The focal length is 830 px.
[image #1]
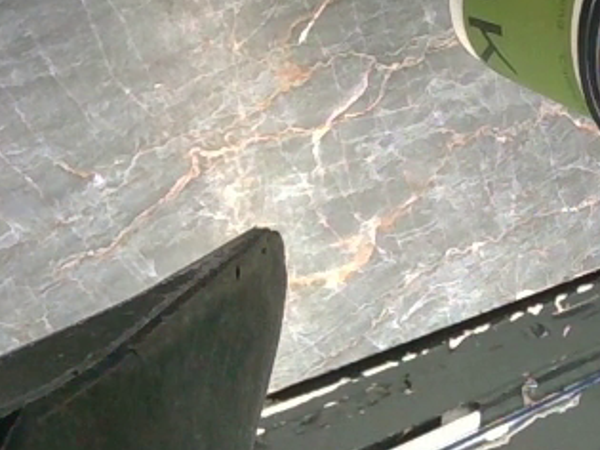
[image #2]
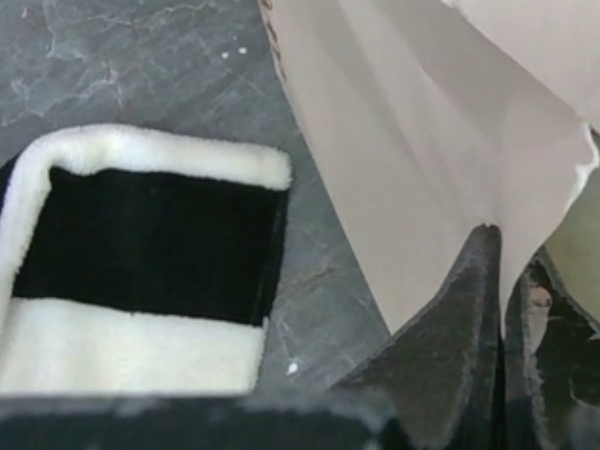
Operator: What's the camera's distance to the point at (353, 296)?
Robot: 346 millimeters
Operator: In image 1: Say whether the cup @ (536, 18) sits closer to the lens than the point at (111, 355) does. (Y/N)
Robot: N
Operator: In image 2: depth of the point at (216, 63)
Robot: 359 millimeters
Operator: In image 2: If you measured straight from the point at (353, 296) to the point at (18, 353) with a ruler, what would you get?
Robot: 120 millimeters
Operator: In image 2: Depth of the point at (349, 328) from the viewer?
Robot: 344 millimeters
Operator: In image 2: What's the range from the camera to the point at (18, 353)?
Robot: 332 millimeters
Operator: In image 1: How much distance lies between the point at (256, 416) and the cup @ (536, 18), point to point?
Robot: 185 millimeters
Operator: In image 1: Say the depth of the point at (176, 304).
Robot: 114 millimeters
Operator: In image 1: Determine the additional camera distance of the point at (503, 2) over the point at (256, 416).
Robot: 151 millimeters
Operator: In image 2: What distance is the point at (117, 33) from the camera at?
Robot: 360 millimeters
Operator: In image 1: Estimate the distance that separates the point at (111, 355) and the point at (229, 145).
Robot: 235 millimeters
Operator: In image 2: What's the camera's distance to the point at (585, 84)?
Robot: 97 millimeters
